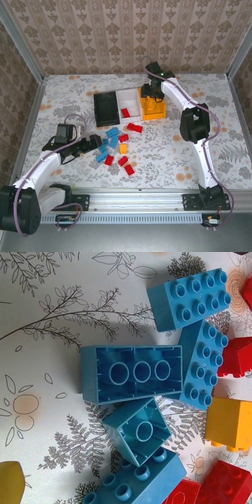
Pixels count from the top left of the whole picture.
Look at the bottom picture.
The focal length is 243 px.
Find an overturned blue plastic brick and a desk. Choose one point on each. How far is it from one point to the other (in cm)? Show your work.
Overturned blue plastic brick: pixel (131, 373), depth ≈ 14.2 cm
Desk: pixel (13, 357), depth ≈ 12.5 cm
Difference across the image ≈ 6.1 cm
Depth difference = 14.2 - 12.5 = 1.7 cm
Straight-line distance = sqrt(difference across the image^2 + depth difference^2) = sqrt(6.1^2 + 1.7^2) = 6.3 cm
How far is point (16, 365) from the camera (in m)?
0.126
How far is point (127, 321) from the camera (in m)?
0.162
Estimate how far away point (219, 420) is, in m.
0.206
